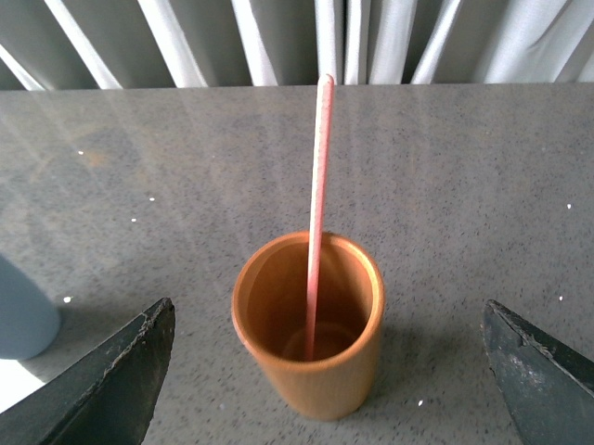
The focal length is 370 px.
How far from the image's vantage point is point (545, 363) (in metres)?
0.076

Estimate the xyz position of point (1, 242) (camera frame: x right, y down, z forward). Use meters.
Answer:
(-0.342, 0.019, 0.423)

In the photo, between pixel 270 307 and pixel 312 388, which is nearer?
pixel 312 388

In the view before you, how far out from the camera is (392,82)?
0.513m

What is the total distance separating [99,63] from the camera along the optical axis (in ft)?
1.850

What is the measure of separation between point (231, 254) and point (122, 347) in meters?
0.299

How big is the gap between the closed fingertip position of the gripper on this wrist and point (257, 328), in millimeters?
124

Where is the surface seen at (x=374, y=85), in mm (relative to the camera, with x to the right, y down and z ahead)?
(109, -197, 516)

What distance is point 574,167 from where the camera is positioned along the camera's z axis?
38.8cm

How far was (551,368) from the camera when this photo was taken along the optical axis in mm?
75

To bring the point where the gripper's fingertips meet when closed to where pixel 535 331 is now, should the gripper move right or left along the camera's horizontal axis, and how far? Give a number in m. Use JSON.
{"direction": "right", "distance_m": 0.047}

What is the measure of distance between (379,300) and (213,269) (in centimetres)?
21.7

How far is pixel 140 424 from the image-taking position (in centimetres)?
8.2

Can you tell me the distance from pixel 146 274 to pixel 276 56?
0.345 metres

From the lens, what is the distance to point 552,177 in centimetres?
38.3

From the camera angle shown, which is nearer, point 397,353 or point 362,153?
point 397,353

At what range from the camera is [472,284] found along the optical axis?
1.059ft

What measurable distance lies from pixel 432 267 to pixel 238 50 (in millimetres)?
423

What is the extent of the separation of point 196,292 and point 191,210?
10.6cm

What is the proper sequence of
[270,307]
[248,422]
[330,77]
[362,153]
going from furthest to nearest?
[362,153], [248,422], [270,307], [330,77]

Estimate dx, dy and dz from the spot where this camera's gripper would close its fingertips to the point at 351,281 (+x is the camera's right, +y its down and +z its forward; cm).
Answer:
(2.5, 1.1, 12.6)

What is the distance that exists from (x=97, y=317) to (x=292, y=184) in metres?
0.240

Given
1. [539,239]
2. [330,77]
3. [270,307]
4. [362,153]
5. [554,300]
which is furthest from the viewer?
[362,153]

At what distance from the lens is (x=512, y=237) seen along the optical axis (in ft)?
1.136

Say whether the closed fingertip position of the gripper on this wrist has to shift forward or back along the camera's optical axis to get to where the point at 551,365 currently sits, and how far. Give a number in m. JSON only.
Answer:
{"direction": "back", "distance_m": 0.026}

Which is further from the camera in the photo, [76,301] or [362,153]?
[362,153]

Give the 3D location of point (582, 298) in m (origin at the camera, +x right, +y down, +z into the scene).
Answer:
(0.237, 0.061, 0.304)
